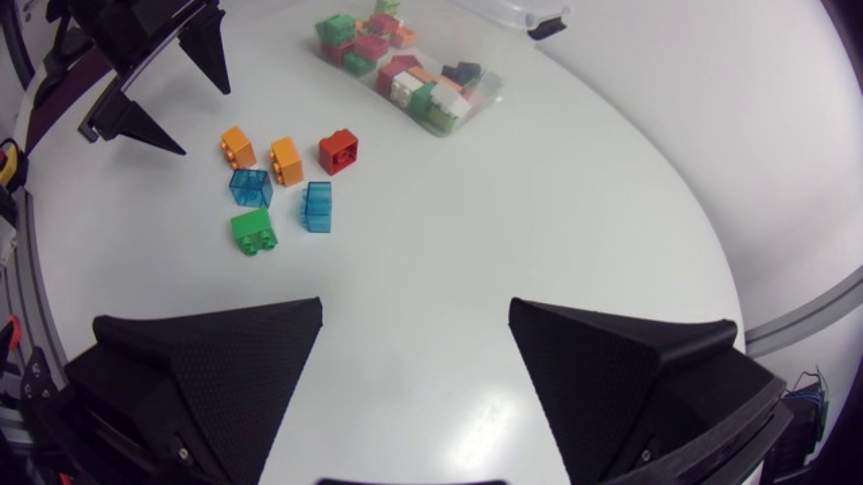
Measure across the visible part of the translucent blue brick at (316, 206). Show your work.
Physical size ≈ 4.1 cm
Edges: (316, 182), (316, 232)
Size in pixels = 232 - 182 = 50 px
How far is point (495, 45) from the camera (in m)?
0.204
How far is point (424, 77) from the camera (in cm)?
28.3
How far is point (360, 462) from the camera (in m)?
0.176
